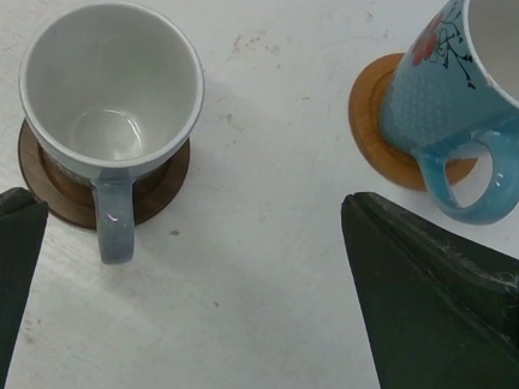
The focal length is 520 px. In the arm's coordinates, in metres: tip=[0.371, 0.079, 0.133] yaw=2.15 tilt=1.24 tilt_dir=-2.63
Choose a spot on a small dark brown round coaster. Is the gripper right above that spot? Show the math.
Small dark brown round coaster: pixel (65, 195)
Going straight down, the gripper lands at: (144, 262)
Error right in the picture ≈ -0.042 m
Error up in the picture ≈ 0.031 m
Picture right, in the arm's axes = (cos(yaw), sin(yaw)) = (cos(2.15), sin(2.15)) = (-0.547, 0.837)
Picture up, in the arm's axes = (-sin(yaw), cos(yaw)) = (-0.837, -0.547)
Move = error right × picture right + error up × picture up = -0.042 × (-0.547, 0.837) + 0.031 × (-0.837, -0.547) = (-0.003, -0.052) m
Target = tip + move = (0.371, 0.079) + (-0.003, -0.052) = (0.368, 0.027) m
Distance to move = √((-0.003)² + (-0.052)²) = 0.052 m
Lined up (within 0.02 m)? 0.052 ≥ 0.02, so no
